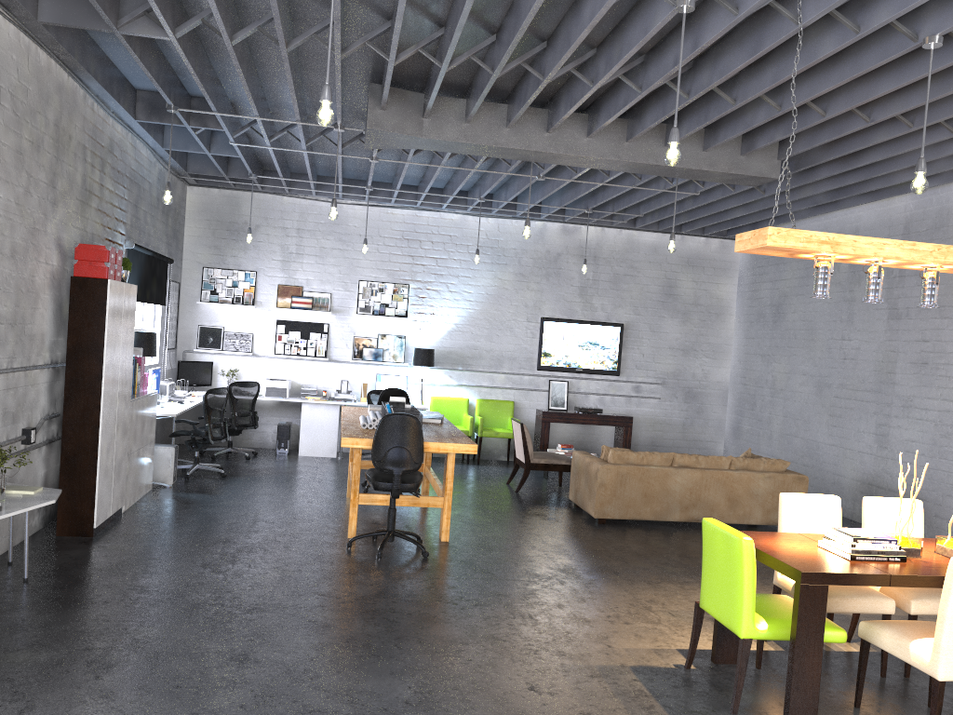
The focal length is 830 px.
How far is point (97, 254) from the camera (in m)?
6.486
